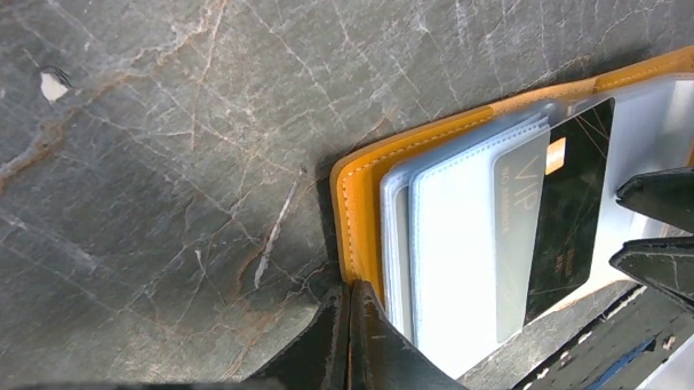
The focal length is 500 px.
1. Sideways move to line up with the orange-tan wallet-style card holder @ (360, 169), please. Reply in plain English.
Estimate: 0.3 cm right.
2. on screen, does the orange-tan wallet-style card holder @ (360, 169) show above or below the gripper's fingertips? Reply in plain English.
In the photo, the orange-tan wallet-style card holder @ (360, 169) is above the gripper's fingertips.
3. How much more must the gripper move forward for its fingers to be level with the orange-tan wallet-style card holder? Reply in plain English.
1.3 cm in the pointing direction.
